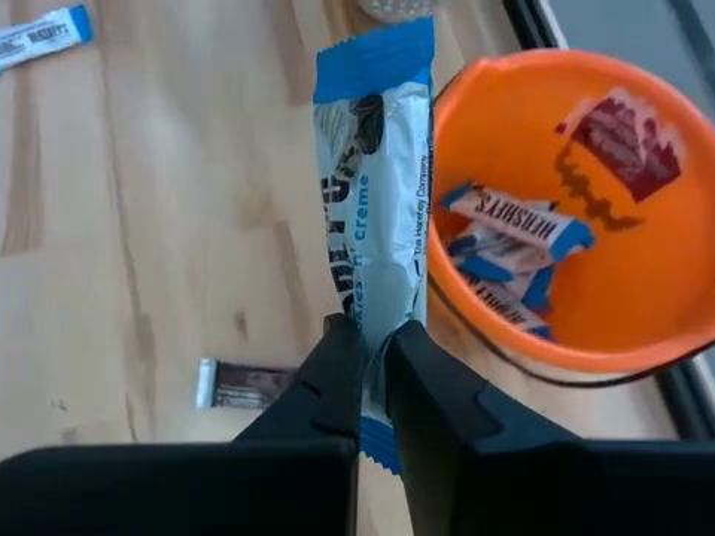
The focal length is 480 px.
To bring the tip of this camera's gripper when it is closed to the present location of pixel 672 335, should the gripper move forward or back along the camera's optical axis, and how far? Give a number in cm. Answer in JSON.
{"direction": "forward", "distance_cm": 11.6}

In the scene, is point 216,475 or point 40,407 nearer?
point 216,475

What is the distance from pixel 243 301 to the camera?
0.346 m

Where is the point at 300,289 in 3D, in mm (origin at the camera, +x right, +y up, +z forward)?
(-42, -16, 352)

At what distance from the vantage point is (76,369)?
1.063 feet

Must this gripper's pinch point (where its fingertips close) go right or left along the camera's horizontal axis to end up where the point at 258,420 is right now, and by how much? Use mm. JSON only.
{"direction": "left", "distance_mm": 20}

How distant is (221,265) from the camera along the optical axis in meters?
0.352

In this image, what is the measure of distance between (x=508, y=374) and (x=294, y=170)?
0.721 feet

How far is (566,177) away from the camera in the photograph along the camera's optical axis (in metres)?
0.333

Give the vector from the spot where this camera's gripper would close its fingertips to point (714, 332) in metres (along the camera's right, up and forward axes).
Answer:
(0.150, -0.011, 0.107)

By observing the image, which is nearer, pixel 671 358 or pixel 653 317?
pixel 671 358

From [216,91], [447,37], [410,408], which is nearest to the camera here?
[410,408]

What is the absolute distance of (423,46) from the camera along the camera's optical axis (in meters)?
0.093

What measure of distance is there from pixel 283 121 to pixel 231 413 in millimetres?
227

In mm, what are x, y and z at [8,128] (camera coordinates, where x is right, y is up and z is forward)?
(-275, 110, 369)

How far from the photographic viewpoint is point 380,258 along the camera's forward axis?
0.327ft

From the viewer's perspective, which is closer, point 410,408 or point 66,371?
point 410,408

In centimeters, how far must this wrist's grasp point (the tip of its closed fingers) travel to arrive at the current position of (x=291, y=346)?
23.9

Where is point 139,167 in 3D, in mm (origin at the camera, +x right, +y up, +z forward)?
(-169, 78, 368)

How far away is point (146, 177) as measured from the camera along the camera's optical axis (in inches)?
14.42

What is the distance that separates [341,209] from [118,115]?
350 mm

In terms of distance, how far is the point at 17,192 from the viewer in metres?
0.355

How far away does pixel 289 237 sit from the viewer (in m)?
0.362

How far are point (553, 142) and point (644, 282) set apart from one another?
10.2cm

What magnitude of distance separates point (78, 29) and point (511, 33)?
37.0 centimetres

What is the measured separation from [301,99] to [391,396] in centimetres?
34.6

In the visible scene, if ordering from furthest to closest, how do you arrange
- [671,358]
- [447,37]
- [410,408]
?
1. [447,37]
2. [671,358]
3. [410,408]
